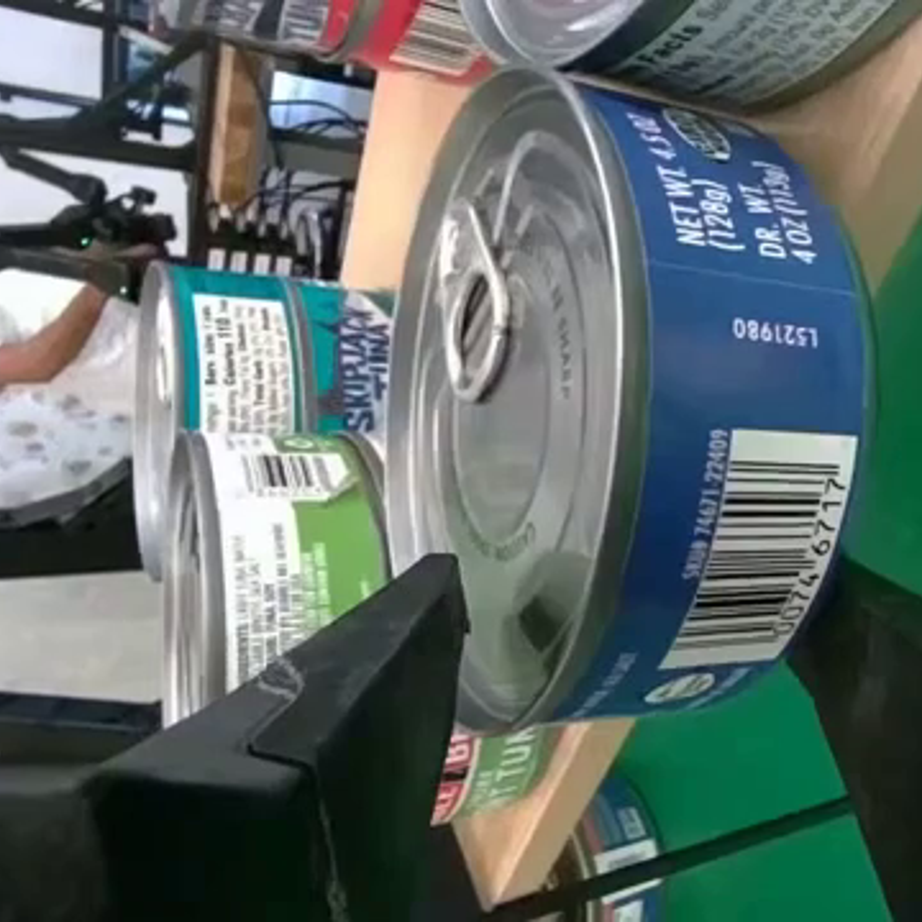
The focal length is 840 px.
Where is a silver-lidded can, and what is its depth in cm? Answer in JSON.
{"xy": [741, 55], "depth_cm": 9.6}
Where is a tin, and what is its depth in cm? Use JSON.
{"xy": [633, 321], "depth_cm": 8.2}
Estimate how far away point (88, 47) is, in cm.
321.9
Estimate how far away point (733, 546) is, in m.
0.09
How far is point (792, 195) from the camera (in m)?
0.09
